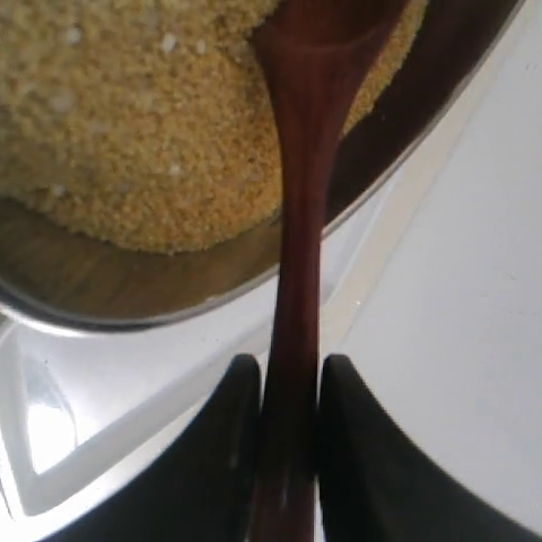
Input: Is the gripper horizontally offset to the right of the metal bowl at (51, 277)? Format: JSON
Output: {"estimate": true}
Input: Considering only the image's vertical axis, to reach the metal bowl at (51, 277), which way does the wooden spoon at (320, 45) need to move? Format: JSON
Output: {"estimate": "down"}
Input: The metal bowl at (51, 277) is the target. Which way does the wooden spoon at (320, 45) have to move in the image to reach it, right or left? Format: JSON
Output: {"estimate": "left"}
